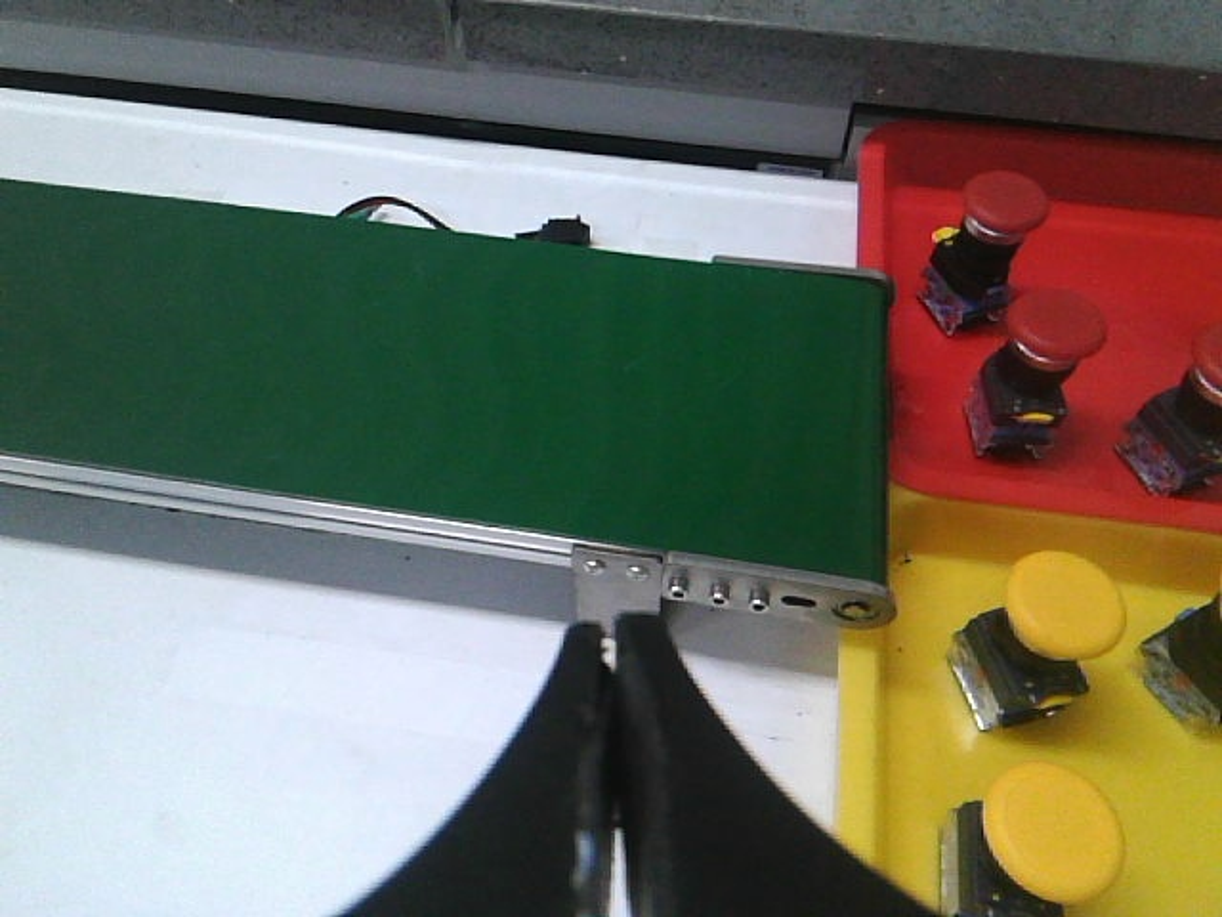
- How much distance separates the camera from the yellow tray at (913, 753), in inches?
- Depth: 13.9 in.
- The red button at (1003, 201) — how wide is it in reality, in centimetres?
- Just about 3.5 cm.
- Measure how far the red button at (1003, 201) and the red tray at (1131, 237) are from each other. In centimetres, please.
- About 14.8 cm, straight-line.
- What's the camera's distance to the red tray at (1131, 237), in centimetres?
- It's 51.8 cm away.
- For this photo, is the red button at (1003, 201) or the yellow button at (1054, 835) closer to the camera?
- The yellow button is nearer the lens.
